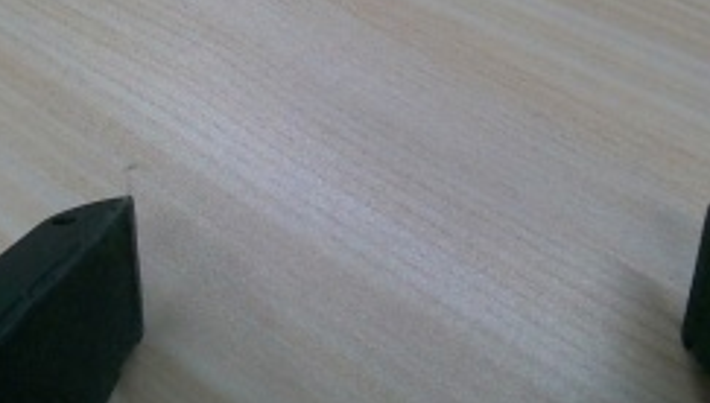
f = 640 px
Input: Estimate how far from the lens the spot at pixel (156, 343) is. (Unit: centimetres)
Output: 10.1 cm
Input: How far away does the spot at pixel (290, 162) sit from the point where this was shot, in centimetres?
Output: 11.5 cm
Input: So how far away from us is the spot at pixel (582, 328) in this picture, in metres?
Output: 0.103 m
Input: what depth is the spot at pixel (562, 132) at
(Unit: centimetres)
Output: 11.9 cm
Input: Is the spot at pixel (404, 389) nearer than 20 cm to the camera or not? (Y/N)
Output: Y
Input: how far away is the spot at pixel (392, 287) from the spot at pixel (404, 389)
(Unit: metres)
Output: 0.016 m
